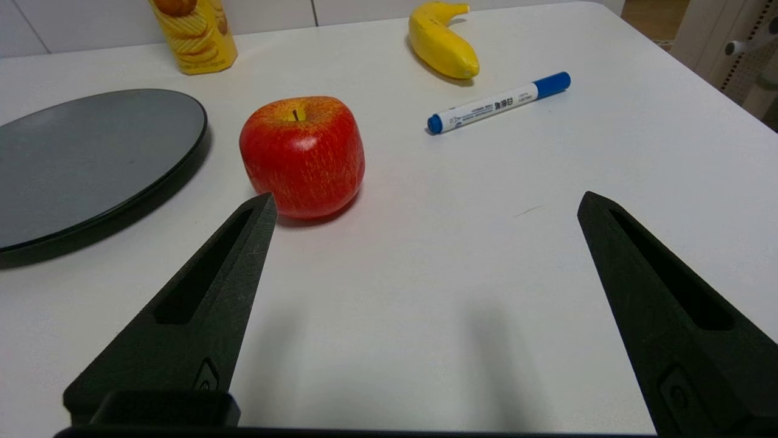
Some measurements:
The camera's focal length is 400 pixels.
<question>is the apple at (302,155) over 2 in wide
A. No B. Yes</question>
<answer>B</answer>
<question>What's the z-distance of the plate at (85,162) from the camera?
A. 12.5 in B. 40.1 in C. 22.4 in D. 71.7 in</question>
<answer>A</answer>
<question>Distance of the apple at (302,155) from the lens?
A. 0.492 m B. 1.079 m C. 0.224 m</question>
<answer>C</answer>
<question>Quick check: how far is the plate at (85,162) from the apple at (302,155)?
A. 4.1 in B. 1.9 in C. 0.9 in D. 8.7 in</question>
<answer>D</answer>
